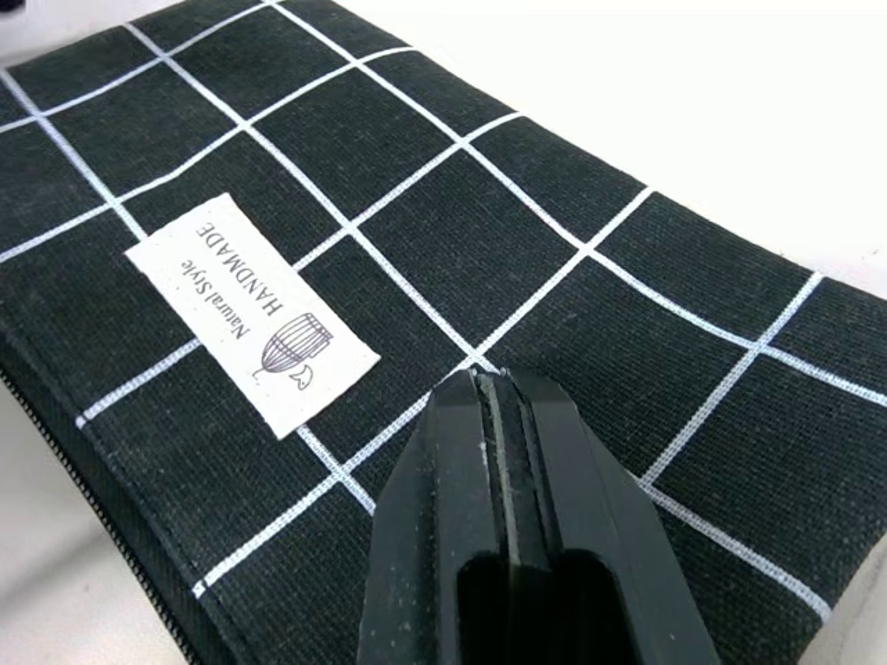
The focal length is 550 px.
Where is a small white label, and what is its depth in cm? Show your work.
Location: (251, 313)
Edge pixels: (205, 346), (294, 272)
Size in pixels = sqrt((294 - 205)**2 + (346 - 272)**2) = 116 px
True size ~ 2.3 cm
Distance = focal length * true size / size in pixels = 550 * 2.3 / 116 = 10.9 cm
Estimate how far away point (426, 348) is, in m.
0.105
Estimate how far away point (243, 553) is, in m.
0.086
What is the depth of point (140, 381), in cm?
10.1
